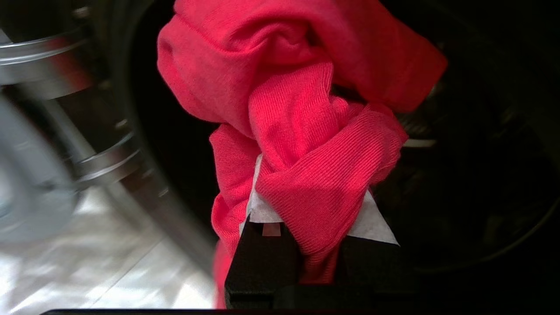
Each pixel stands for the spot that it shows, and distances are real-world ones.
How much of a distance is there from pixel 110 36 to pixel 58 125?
0.117 metres

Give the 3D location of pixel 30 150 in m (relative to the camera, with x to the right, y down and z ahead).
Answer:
(-0.259, -0.008, 0.289)

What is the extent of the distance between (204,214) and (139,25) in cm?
25.8

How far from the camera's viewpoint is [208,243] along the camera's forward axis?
16.71 inches

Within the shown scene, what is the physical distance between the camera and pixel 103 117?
0.334 metres

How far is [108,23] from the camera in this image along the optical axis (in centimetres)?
27.8

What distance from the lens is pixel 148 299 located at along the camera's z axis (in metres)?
0.696

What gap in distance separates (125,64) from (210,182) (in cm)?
20.1

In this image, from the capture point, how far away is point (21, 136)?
27.7 cm

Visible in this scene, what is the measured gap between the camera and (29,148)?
28.7 cm

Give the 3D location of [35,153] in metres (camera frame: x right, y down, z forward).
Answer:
(-0.258, -0.005, 0.294)

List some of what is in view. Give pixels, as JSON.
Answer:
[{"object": "bright pink-red garment", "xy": [306, 131]}]

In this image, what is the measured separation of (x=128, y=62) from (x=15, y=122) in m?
0.118

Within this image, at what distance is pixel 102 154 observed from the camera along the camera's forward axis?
0.356 metres

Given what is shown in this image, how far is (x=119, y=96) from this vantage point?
324 millimetres
